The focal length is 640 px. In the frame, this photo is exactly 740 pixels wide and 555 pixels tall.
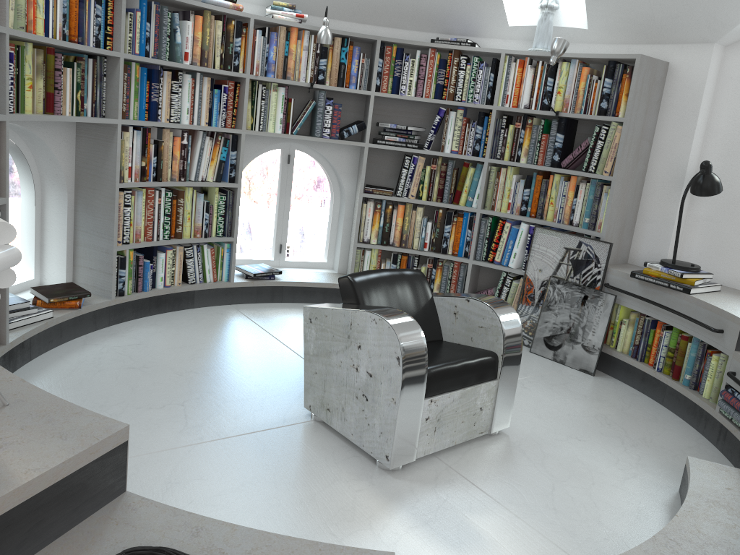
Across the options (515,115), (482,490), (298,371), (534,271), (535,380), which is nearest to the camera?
(482,490)

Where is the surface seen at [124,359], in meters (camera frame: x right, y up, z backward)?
(-1.36, -0.56, -3.56)

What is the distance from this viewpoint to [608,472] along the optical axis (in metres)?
2.97

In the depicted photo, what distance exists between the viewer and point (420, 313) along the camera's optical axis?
3.30 meters

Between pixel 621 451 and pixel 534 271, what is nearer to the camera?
pixel 621 451

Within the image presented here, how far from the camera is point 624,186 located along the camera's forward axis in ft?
13.9

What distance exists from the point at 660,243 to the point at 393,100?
224 centimetres

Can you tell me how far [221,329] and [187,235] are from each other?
2.34ft

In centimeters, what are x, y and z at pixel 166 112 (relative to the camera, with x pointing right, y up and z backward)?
(-131, 94, -414)

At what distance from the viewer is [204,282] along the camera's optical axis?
461 centimetres

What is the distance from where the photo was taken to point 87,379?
327 cm

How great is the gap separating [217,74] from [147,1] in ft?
2.06

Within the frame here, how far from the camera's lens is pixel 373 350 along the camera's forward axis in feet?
8.99

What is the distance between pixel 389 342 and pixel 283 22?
276 cm

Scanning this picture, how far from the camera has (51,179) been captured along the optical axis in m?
3.94

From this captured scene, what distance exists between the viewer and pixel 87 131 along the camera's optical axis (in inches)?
153

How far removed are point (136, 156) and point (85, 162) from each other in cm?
31

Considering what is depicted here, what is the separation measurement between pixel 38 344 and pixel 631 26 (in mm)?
4125

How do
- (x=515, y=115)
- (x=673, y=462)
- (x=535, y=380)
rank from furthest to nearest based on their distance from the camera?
(x=515, y=115) → (x=535, y=380) → (x=673, y=462)

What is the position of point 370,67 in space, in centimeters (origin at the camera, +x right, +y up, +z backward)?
(0, 147, -494)

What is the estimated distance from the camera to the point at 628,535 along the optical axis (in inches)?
98.2

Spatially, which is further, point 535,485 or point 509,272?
point 509,272

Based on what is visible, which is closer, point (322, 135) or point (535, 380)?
point (535, 380)
